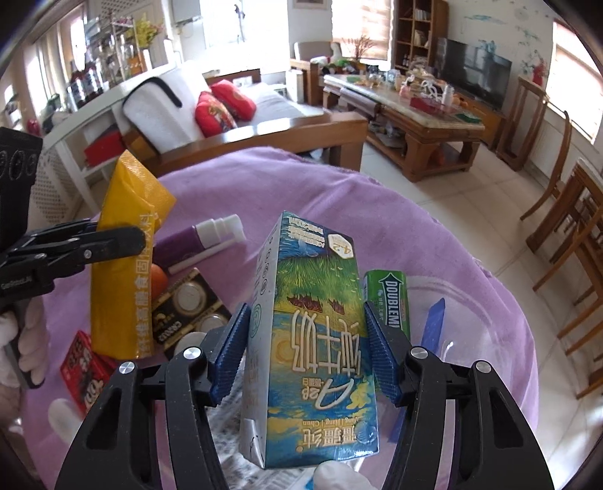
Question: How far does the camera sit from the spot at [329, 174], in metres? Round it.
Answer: 0.27 metres.

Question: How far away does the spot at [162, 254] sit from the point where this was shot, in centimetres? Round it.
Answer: 19 centimetres.

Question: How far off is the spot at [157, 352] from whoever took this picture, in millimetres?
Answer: 144 millimetres.

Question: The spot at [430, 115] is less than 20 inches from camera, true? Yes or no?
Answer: No.

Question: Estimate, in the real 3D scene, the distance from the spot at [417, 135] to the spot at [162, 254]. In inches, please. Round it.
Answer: 60 inches.

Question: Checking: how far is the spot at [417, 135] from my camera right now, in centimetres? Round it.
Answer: 122 centimetres.

